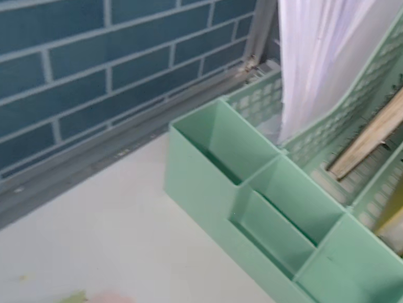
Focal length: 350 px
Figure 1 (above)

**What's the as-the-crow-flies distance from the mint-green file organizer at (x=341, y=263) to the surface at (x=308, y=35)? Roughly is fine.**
20 cm or so.

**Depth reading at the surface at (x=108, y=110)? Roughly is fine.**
The depth is 48 cm.

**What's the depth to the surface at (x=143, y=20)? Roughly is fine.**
It's roughly 43 cm from the lens.

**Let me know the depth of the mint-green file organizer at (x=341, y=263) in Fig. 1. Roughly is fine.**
32 cm, roughly.

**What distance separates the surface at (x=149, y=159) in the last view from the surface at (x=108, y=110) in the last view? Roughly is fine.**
My estimate is 10 cm.

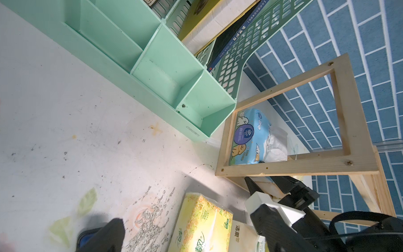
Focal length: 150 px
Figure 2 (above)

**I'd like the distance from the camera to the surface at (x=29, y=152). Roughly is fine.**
About 15 cm from the camera.

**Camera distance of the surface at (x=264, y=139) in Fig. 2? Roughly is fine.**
Somewhere near 34 cm.

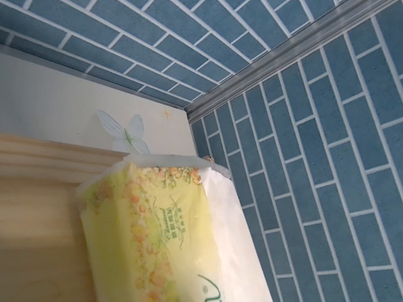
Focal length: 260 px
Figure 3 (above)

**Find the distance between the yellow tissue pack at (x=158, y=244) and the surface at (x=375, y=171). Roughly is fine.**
roughly 51 cm

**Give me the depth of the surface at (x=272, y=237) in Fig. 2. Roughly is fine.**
Its depth is about 9 cm.

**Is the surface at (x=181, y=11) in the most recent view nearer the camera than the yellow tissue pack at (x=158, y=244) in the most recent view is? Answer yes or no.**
No.

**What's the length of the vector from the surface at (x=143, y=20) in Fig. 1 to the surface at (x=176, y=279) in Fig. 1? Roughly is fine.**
It comes to 26 cm.

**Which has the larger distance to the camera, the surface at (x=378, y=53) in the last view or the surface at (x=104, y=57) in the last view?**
It would be the surface at (x=378, y=53) in the last view.

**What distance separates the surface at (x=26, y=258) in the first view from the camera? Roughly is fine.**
34 cm or so.

